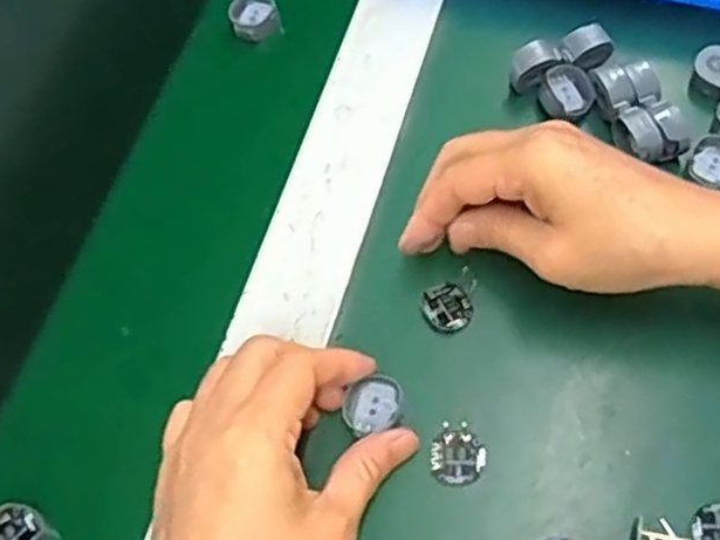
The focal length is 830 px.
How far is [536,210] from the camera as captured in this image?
342 millimetres

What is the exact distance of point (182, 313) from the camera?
0.433m

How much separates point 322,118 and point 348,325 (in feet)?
0.400

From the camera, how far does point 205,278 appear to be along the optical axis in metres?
0.436

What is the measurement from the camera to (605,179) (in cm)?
32.2

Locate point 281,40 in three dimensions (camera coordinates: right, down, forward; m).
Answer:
(-0.046, -0.139, 0.503)

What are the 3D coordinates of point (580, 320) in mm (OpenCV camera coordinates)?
(103, 23, 384)

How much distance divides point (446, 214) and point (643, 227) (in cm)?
9.2

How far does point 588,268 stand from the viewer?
1.095 ft

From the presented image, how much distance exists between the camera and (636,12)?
0.445 m

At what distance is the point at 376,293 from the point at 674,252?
0.473 feet

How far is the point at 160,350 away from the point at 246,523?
0.465 ft

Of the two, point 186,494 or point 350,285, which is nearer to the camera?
point 186,494

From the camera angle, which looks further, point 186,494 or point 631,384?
point 631,384

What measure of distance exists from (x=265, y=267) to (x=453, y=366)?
0.351 feet

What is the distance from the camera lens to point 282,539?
0.312m

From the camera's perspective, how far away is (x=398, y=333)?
1.285 ft

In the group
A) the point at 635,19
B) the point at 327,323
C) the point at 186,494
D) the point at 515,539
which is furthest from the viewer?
the point at 635,19

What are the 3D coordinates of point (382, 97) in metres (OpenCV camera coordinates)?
(0.013, -0.095, 0.452)

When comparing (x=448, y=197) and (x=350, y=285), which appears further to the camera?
(x=350, y=285)

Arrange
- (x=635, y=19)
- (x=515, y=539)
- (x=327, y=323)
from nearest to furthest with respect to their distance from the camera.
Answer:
1. (x=515, y=539)
2. (x=327, y=323)
3. (x=635, y=19)

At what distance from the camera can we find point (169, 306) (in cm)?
43.4

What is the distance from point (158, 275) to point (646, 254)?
0.797ft
